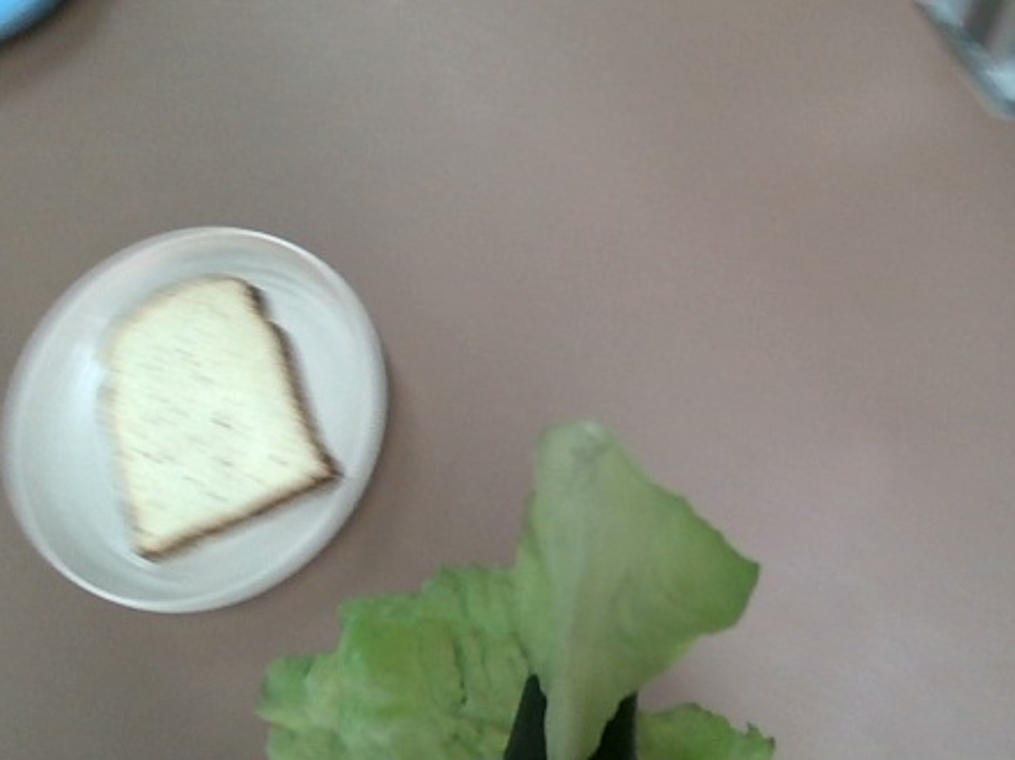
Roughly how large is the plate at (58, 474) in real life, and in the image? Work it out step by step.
True size ≈ 19.8 cm
Opposite edges: (53, 562), (339, 276)
Apparent size = √((339 − 53)² + (562 − 276)²) = 404 px
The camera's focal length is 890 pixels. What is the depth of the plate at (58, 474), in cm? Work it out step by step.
Depth = focal length × true size ÷ apparent size = 890 × 19.8 ÷ 404 = 43.6 cm
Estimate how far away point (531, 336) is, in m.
0.464
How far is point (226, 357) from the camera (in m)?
0.461
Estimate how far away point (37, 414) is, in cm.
46.0
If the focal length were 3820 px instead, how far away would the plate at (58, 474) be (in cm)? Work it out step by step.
Depth = focal length × true size ÷ apparent size = 3820 × 19.8 ÷ 404 = 187.2 cm
